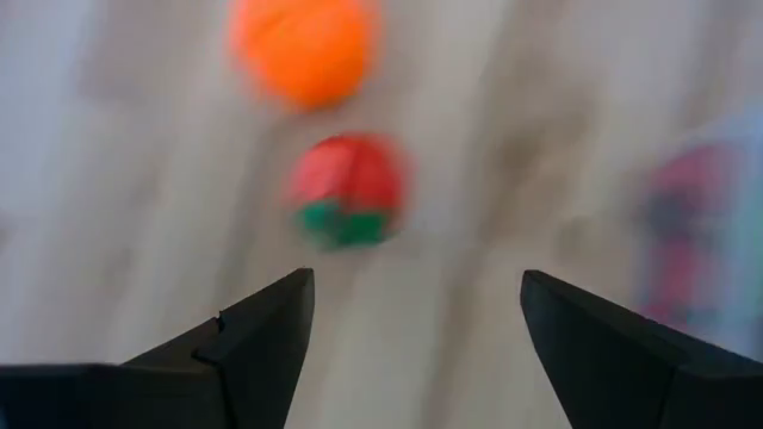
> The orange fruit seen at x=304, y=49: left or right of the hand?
left
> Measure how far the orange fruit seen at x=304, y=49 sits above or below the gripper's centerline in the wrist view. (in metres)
up 0.06
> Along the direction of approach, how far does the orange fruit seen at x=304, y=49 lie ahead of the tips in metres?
0.05
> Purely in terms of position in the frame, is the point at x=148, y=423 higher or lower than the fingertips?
lower
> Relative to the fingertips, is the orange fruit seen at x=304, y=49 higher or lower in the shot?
higher
